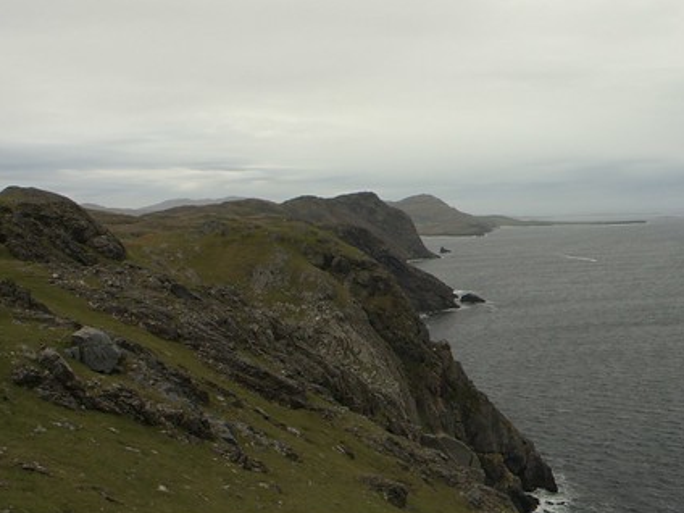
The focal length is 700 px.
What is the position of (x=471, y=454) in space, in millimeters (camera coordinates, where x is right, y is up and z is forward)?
(12559, -19007, 67215)

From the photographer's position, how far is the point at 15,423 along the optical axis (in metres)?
29.6

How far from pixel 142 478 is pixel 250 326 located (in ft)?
102

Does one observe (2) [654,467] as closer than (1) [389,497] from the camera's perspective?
No

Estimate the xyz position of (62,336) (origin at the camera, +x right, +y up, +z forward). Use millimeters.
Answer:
(-14466, -4114, 37281)

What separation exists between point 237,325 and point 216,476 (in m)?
25.8

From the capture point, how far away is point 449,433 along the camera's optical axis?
262 ft

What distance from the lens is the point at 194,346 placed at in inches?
1965

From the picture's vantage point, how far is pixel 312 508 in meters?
34.7

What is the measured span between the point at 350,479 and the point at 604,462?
48.1 meters

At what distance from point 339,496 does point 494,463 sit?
38811 millimetres

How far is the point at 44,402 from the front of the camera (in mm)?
32066

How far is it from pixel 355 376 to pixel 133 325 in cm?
2533

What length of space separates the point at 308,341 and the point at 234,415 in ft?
107

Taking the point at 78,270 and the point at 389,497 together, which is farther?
the point at 78,270

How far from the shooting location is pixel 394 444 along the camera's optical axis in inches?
2100

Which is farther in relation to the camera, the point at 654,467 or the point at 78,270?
the point at 654,467

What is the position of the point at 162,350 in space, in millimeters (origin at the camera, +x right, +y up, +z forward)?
(-11235, -5897, 44773)

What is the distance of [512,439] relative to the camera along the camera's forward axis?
258ft

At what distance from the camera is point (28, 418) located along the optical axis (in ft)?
99.5

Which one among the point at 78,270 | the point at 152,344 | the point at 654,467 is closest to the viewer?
the point at 152,344

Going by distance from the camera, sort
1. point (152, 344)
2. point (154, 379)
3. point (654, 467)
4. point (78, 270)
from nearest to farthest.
point (154, 379) < point (152, 344) < point (78, 270) < point (654, 467)

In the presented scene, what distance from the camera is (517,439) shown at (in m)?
78.4
